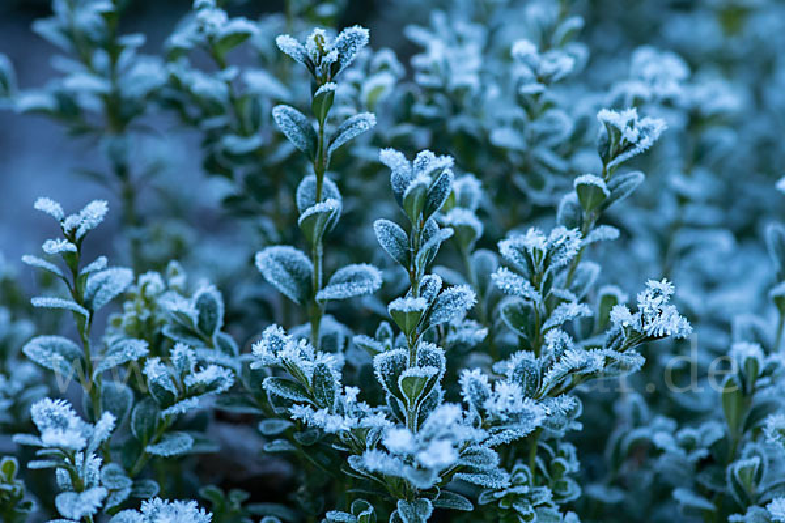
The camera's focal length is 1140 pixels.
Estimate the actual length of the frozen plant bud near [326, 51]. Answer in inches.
Probably 0.7 inches.
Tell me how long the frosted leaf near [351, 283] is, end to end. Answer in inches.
Roughly 0.6 inches at its longest.
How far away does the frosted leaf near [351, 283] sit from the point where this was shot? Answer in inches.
It's 10.8 inches away.
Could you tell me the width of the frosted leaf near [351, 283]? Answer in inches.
Around 0.3 inches across.
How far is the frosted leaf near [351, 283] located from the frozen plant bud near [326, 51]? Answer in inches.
Around 2.2 inches, point to point.
